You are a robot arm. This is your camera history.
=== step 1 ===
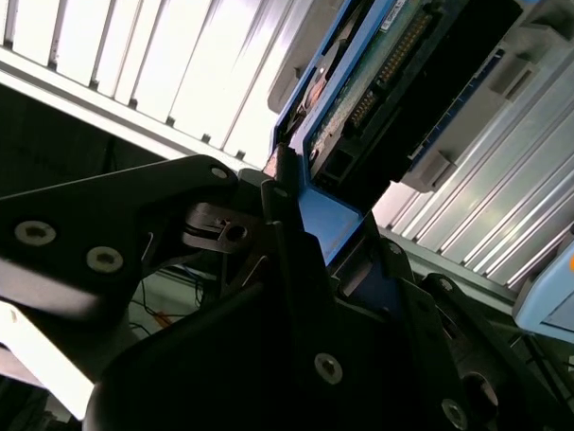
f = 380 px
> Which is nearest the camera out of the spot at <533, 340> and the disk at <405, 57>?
That would be the disk at <405, 57>.
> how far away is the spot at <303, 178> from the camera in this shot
Approximately 5.1 inches.
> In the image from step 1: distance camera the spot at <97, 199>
3.2 inches, roughly.
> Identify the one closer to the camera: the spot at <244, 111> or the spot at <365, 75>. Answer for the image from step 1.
The closer one is the spot at <365, 75>.
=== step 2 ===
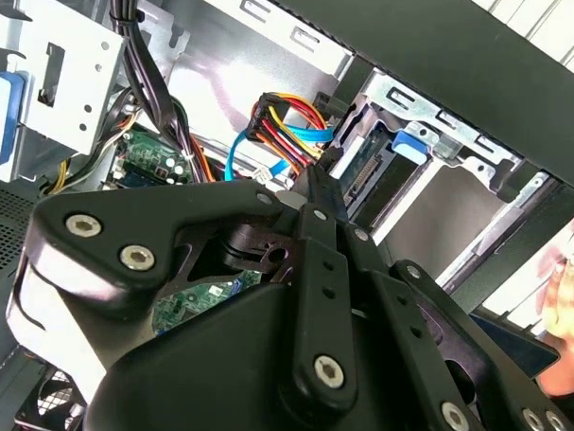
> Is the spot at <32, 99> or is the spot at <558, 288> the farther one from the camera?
It's the spot at <558, 288>.
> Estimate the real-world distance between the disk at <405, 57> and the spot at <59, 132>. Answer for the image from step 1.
The distance is about 54.9 inches.
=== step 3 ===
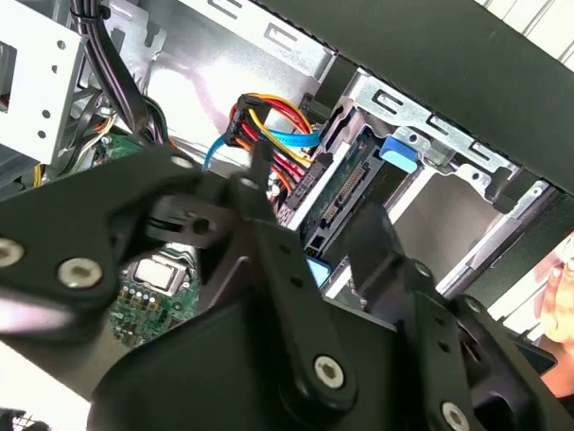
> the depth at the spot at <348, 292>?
Roughly 10.1 inches.
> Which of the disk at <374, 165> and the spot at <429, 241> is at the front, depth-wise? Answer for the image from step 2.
The disk at <374, 165>.
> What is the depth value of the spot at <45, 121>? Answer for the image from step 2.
Close to 6.9 inches.
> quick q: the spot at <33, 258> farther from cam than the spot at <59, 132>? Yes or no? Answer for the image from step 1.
No
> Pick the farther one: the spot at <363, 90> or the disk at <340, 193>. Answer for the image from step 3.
The disk at <340, 193> is the more distant one.
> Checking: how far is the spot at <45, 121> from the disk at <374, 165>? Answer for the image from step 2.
They're about 6.4 inches apart.
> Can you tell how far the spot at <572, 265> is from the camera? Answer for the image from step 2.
14.9 inches from the camera.
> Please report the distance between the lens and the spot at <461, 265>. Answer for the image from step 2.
About 7.9 inches from the camera.
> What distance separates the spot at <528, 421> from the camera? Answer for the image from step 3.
I'd say 3.3 inches.
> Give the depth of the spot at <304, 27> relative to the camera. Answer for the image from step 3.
The depth is 5.1 inches.
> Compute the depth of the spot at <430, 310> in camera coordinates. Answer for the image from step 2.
Close to 4.3 inches.
